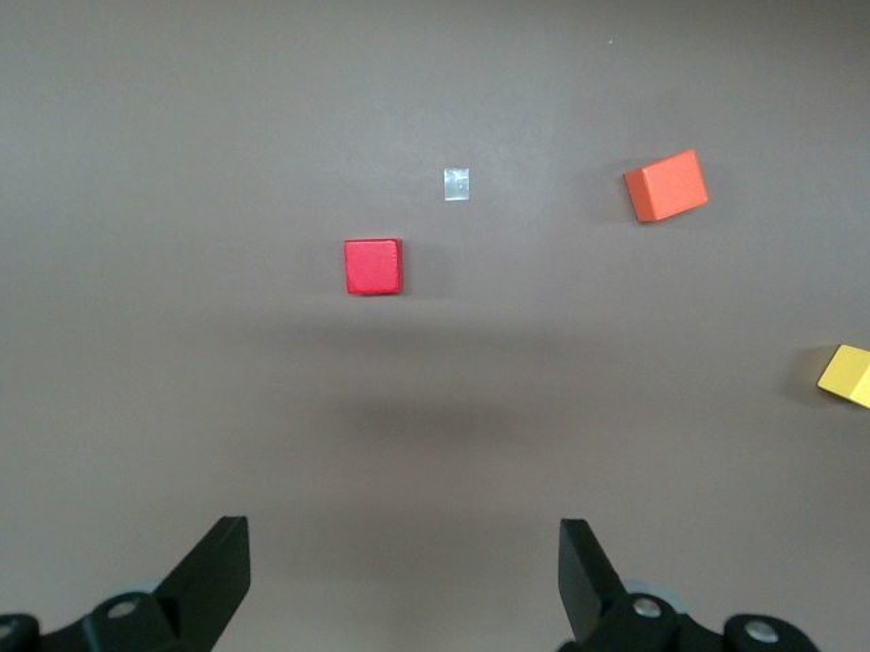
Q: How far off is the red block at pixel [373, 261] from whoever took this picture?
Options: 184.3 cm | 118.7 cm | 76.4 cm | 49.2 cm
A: 49.2 cm
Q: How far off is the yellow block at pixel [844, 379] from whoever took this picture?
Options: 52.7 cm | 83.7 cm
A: 52.7 cm
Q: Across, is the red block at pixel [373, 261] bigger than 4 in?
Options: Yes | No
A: No
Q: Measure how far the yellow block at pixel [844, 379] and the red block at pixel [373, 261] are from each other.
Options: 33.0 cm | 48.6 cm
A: 48.6 cm
